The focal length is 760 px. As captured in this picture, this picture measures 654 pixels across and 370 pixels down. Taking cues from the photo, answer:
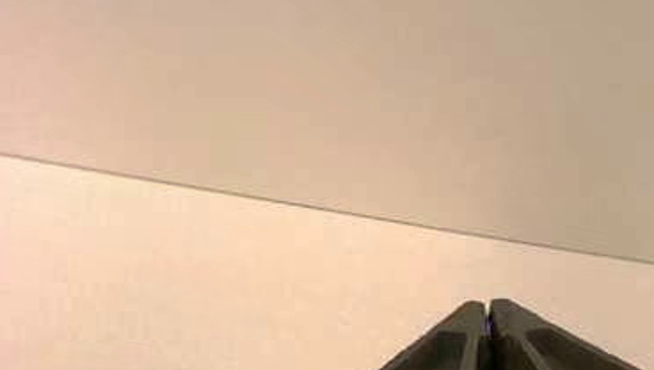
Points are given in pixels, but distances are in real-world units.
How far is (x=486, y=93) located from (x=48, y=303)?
395 millimetres

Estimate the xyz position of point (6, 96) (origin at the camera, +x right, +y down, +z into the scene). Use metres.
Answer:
(-0.301, -0.084, 0.777)

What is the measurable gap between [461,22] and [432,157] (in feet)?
0.422

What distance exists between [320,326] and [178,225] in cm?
18.5

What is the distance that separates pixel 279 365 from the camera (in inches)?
22.96

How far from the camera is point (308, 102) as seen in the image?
67.0 centimetres

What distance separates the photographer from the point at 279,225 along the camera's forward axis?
712mm

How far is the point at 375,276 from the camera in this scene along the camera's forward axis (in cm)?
65.1

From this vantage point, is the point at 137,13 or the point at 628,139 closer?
the point at 628,139

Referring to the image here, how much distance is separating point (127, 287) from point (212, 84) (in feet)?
0.621

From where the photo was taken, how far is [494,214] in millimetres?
674

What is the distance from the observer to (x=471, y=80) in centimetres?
61.0

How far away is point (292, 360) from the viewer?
587 millimetres

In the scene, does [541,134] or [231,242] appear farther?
[231,242]

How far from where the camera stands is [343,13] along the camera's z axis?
24.13 inches

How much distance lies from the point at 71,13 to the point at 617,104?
471 mm

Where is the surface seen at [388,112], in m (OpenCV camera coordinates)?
(0.055, -0.062, 0.650)

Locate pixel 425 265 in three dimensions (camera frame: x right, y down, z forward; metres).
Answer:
(0.089, 0.071, 0.658)

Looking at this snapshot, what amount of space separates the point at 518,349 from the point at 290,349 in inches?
19.67

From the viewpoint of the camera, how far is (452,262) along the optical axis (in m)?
0.659
